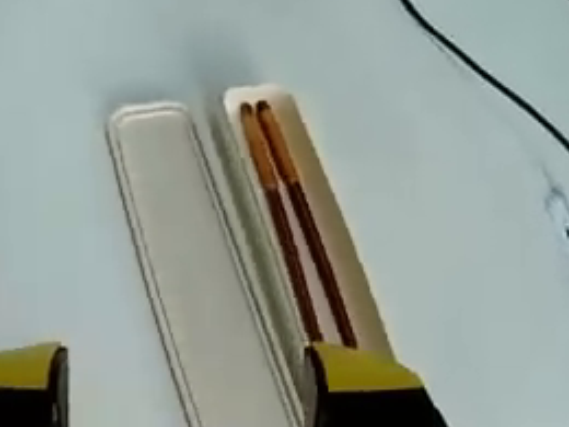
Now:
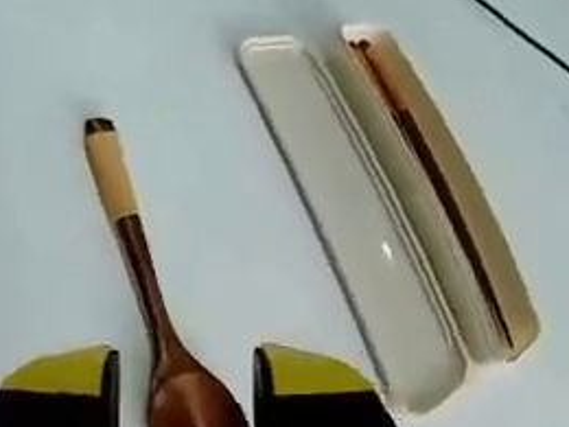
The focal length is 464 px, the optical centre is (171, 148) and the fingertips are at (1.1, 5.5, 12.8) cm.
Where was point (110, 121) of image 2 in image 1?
out of view
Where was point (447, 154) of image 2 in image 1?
[332, 229]
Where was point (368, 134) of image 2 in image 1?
[240, 209]
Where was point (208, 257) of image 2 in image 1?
[35, 331]
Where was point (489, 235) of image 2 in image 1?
[363, 323]
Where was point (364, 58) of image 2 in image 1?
[256, 123]
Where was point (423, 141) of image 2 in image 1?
[310, 214]
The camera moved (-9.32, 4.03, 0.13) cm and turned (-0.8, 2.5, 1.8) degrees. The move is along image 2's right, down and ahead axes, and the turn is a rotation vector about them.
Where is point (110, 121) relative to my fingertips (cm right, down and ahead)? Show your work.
Same point in image 1: out of view, so can't triangulate
Estimated depth ≈ 23.6 cm
Right of the camera = (x − centre x) × depth / focal length = (110 − 171) × 23.6 / 464 = -3.1 cm
Down from the camera = (y − centre y) × depth / focal length = (121 − 148) × 23.6 / 464 = -1.4 cm
From the fingertips = (right, down, depth) − fingertips = (-3.1, -1.4, 23.6) − (1.1, 5.5, 12.8) = (-4.2, -6.9, 10.8) cm
If I closed now, would that point be between the fingertips? no
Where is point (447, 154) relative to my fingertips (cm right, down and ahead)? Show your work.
Same point in image 1: (332, 229)
Lens distortion: too large to triangulate
Estimated depth ≈ 26.0 cm
Right of the camera ≈ 17.7 cm
Down from the camera ≈ 0.4 cm
From the fingertips = (right, down, depth) − fingertips = (17.7, 0.4, 26.0) − (1.1, 5.5, 12.8) = (16.6, -5.1, 13.2) cm
If I closed now, would that point be between the fingertips? no
